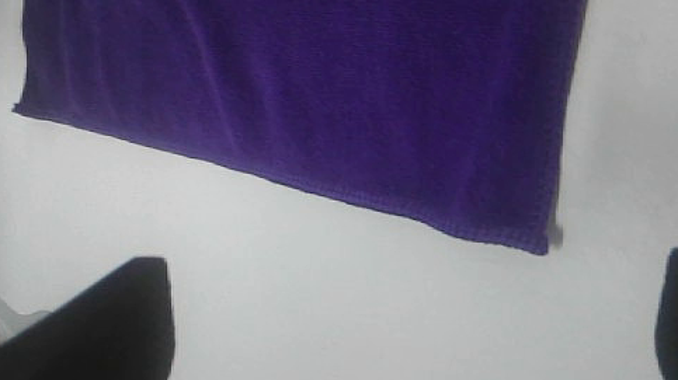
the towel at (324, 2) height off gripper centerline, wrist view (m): up: 0.02
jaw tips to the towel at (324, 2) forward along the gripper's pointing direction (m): 0.15
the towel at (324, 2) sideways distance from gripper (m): left: 0.03
